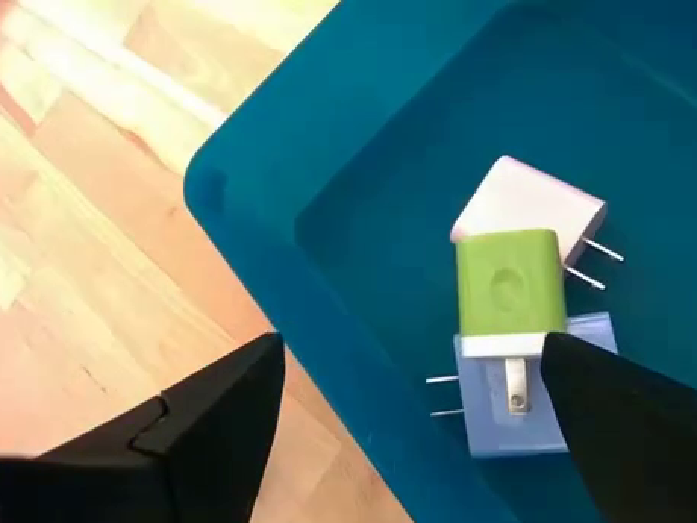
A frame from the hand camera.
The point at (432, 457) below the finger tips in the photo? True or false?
true
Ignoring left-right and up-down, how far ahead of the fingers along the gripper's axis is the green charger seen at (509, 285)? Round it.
around 5 centimeters
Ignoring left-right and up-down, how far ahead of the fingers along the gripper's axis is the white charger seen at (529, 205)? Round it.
around 8 centimeters
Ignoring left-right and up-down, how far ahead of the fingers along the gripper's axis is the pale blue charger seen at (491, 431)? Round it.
around 5 centimeters
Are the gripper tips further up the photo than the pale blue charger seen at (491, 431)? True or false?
true
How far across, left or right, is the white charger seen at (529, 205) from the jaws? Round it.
5 centimeters right
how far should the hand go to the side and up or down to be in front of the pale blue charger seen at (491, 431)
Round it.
3 centimeters right, 6 centimeters down
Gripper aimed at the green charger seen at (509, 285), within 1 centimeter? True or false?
false
